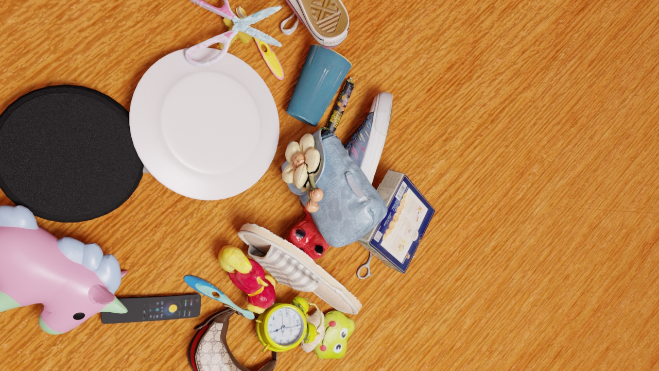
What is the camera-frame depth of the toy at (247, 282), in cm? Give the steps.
Edges: (223, 246), (264, 311)
Physical size parallel to the image plane ≈ 12.7 cm
Size in pixels = sqrt((264 - 223)^2 + (311 - 246)^2) = 77 px
Focal length ≈ 470 px
Distance = focal length * physical size / size in pixels = 470 * 12.7 / 77 = 77.5 cm
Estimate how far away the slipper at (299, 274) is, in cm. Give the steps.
Edges: (239, 230), (357, 313)
Physical size parallel to the image plane ≈ 24.7 cm
Size in pixels = sqrt((357 - 239)^2 + (313 - 230)^2) = 144 px
Distance = focal length * physical size / size in pixels = 470 * 24.7 / 144 = 80.6 cm
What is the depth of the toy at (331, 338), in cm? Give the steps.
Edges: (342, 313), (320, 358)
Physical size parallel to the image plane ≈ 9.4 cm
Size in pixels = sqrt((342 - 320)^2 + (358 - 313)^2) = 50 px
Distance = focal length * physical size / size in pixels = 470 * 9.4 / 50 = 88.4 cm
